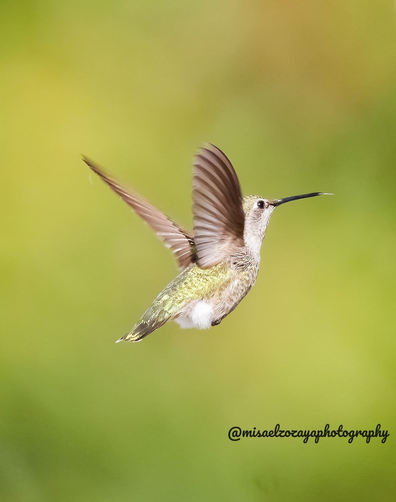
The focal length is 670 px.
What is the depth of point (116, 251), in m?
0.28
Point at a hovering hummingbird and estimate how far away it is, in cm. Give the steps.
Location: (205, 247)
Edge pixels: (183, 327), (227, 158)
Size in pixels = sqrt((227 - 183)**2 + (327 - 158)**2) = 175 px
True size ~ 6.3 cm
Depth = focal length * true size / size in pixels = 670 * 6.3 / 175 = 24.1 cm
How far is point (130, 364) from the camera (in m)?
0.28
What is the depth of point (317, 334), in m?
0.29
